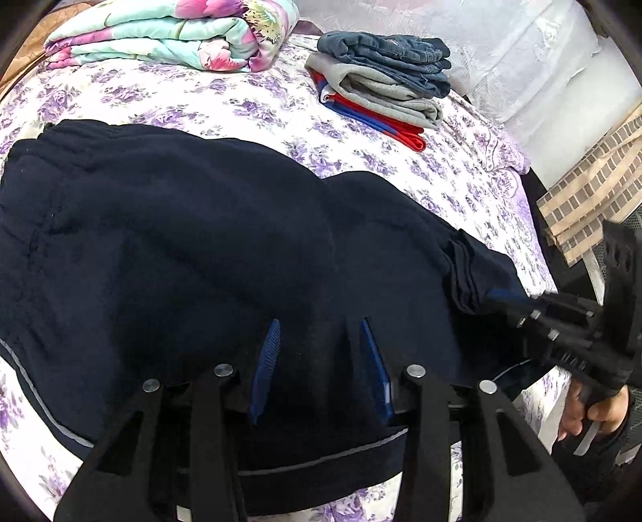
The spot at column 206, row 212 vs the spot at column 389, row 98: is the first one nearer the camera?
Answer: yep
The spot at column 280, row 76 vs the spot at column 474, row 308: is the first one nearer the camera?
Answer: nope
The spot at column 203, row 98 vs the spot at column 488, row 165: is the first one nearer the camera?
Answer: yep
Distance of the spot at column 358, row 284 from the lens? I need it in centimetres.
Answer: 17.1 centimetres
